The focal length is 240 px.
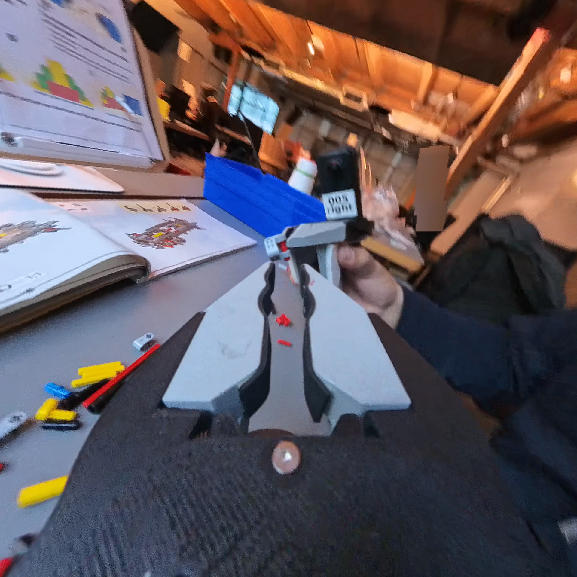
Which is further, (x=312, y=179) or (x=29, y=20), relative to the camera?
(x=312, y=179)

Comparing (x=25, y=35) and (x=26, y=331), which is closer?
(x=26, y=331)

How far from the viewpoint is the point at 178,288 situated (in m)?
0.282

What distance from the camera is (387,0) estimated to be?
300.3 cm

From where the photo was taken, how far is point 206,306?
0.273 m

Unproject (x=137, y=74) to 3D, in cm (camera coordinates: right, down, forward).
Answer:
(-25.7, -36.5, 41.2)

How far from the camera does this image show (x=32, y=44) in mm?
282

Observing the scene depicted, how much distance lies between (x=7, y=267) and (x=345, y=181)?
314 mm

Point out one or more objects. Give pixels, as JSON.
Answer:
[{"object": "wooden ceiling", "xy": [390, 56]}]

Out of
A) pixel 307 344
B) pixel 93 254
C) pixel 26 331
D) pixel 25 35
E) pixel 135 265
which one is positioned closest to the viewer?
pixel 307 344

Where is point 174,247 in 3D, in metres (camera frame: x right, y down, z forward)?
(-0.161, -0.058, 0.341)

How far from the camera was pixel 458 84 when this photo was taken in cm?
442.7

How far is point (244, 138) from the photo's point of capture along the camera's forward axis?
3120mm

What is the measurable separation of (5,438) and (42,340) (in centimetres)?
6.9

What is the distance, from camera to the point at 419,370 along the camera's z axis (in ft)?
0.238

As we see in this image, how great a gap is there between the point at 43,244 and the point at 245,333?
250 mm

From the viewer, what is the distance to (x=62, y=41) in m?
0.310

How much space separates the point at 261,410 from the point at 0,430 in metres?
0.145
